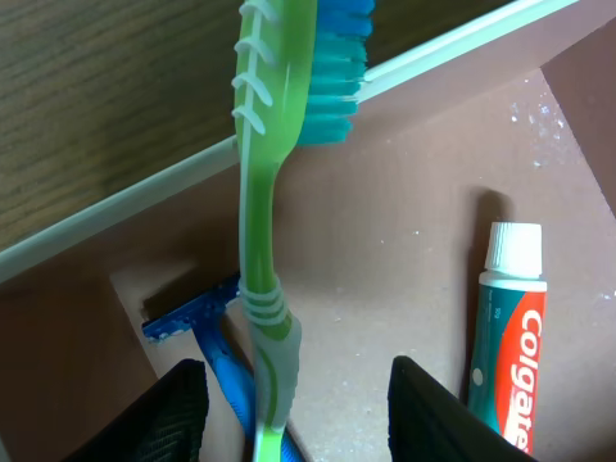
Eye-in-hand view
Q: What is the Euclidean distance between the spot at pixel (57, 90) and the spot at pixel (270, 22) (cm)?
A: 12.8
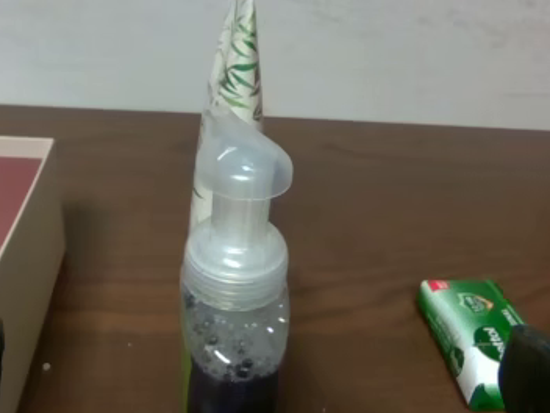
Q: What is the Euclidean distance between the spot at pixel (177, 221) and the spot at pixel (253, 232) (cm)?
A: 25.0
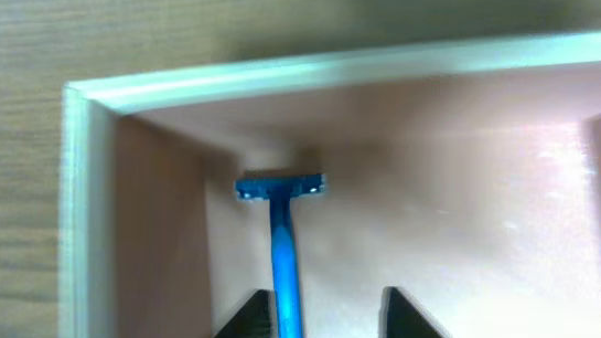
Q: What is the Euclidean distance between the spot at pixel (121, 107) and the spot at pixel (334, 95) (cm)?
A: 6.0
